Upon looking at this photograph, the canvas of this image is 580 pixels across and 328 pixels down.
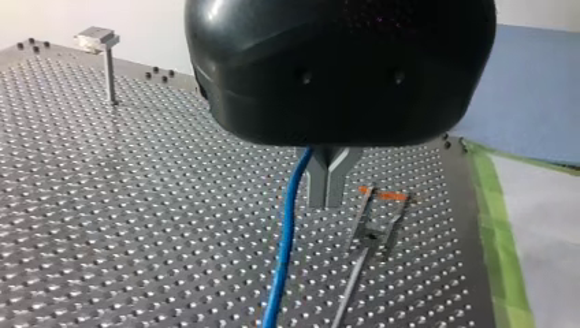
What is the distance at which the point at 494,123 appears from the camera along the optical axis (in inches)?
31.35

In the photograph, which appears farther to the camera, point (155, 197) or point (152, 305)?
point (155, 197)

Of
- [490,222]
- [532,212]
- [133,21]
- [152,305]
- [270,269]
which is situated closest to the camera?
[152,305]

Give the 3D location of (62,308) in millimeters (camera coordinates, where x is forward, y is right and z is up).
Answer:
(348, -194, -110)

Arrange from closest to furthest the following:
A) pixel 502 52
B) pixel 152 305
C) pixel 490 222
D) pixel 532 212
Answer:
pixel 152 305 → pixel 490 222 → pixel 532 212 → pixel 502 52

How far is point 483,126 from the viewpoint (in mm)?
794

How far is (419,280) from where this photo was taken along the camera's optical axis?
1.446 feet

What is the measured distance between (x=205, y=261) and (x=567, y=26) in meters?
1.114

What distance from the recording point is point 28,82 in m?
0.643

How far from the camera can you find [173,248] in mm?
422

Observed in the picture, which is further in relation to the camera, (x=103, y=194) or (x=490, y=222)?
(x=490, y=222)

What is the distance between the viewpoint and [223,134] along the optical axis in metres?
0.615

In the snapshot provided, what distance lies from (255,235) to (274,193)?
0.082 meters

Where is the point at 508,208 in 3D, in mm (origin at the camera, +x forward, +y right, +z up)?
(584, 298, -44)

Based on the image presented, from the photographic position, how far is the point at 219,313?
0.368 m

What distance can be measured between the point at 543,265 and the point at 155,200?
46.6 centimetres

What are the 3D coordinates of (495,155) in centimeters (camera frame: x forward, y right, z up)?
(71.9, 34.6, 3.8)

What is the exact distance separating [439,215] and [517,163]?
25.7 centimetres

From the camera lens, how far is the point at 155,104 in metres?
0.653

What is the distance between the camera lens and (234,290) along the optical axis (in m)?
0.397

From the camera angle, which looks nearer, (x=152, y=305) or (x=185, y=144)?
(x=152, y=305)

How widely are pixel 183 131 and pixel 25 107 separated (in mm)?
222

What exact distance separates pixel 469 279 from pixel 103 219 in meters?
0.398
